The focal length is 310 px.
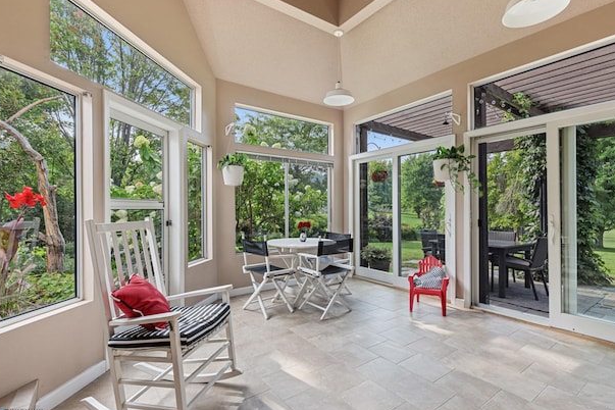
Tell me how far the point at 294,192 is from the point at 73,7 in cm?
333

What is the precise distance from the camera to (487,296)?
3.65 meters

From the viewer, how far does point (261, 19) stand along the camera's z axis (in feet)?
12.4

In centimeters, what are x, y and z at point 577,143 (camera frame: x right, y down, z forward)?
(259, -59, 291)

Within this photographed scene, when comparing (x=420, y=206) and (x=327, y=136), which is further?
(x=327, y=136)

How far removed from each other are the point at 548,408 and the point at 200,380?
221 centimetres

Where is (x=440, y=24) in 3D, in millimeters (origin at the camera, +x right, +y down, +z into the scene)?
(1522, -2064, 3512)

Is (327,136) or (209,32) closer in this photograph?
(209,32)

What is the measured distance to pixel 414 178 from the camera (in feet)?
14.7

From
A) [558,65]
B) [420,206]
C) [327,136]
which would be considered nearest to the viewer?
[558,65]

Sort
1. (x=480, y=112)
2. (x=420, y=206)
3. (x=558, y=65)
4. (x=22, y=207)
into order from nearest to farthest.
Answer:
(x=22, y=207)
(x=558, y=65)
(x=480, y=112)
(x=420, y=206)

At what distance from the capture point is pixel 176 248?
135 inches

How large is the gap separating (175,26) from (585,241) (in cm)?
466

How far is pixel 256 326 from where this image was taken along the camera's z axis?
124 inches

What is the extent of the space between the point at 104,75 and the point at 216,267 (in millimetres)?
2571

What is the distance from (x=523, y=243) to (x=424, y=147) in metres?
1.70

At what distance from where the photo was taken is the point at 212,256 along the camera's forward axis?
13.4ft

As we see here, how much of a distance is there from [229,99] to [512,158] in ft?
11.9

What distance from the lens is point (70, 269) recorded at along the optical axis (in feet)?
7.26

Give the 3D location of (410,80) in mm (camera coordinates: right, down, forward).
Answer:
(1445, -1751, 4292)

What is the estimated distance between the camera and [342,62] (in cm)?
469

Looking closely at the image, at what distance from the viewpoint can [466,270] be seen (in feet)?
12.1

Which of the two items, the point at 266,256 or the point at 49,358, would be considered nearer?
the point at 49,358
